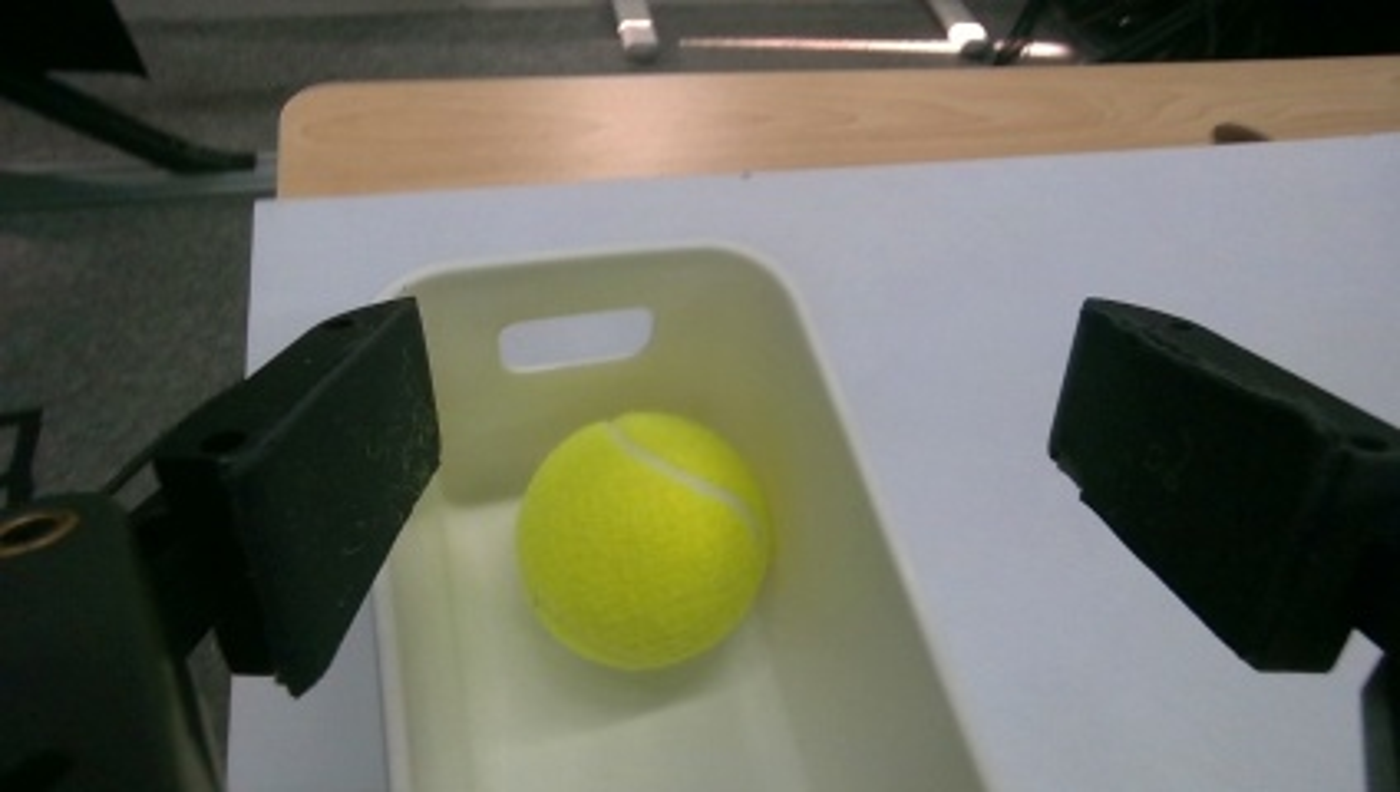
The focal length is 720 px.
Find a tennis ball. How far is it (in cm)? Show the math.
Position in the image: (645, 536)
Endpoints: (521, 574), (763, 508)
Size in the image = sqrt((763 - 521)^2 + (574 - 508)^2) = 251 px
Real size ≈ 6.4 cm
Distance = focal length * real size / size in the image = 720 * 6.4 / 251 = 18.4 cm
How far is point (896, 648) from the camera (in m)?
0.14
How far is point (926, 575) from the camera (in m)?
0.24
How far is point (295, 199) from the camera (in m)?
0.28
